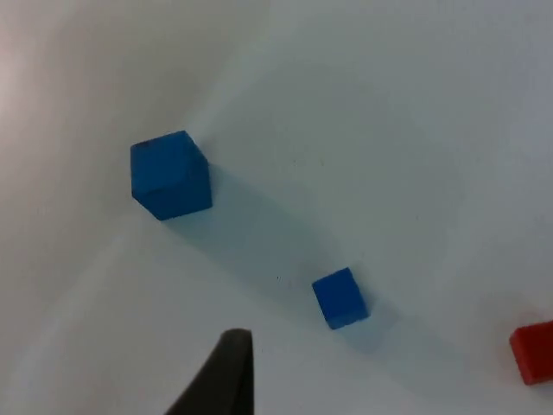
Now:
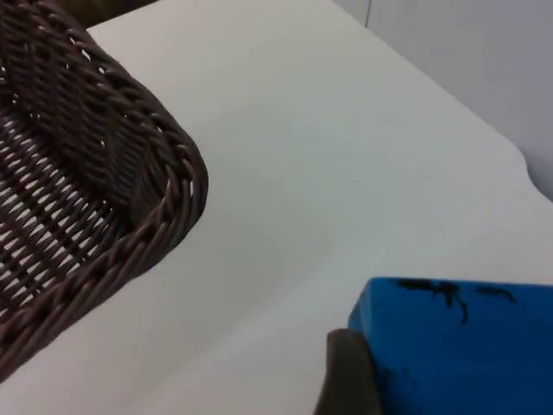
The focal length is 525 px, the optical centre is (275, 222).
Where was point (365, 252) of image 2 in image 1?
[287, 22]
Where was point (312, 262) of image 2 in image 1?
[238, 49]
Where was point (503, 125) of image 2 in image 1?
out of view
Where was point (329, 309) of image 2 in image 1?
[264, 82]
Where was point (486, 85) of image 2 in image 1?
out of view
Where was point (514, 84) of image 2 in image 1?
out of view
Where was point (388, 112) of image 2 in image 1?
out of view
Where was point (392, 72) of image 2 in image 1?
out of view
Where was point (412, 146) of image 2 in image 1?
out of view
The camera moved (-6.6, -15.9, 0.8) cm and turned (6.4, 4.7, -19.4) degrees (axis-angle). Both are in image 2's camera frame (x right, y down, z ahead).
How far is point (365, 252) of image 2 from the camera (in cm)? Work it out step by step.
In image 1: (287, 22)
Lens distortion: small
Without the rotation = (287, 22) rotated by (-6.4, -4.7, 19.4) degrees = (299, 94)
Shift in y = 94 − 252 = -158 px
Pixels from centre = 94 − 222 = -128 px
Depth = (focal length × move down − pixels from centre × move ahead) / shift = (525 × (-15.9) − (-128) × 0.8) / (-158) = (-8347.5 − (-102.4)) / (-158) = -8245.1 / (-158) = 52.2 cm
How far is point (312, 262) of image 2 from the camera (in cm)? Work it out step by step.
In image 1: (238, 49)
Lens distortion: small
Without the rotation = (238, 49) rotated by (-6.4, -4.7, 19.4) degrees = (246, 101)
Shift in y = 101 − 262 = -161 px
Pixels from centre = 101 − 222 = -121 px
Depth = (focal length × move down − pixels from centre × move ahead) / shift = (525 × (-15.9) − (-121) × 0.8) / (-161) = (-8347.5 − (-96.8)) / (-161) = -8250.7 / (-161) = 51.2 cm
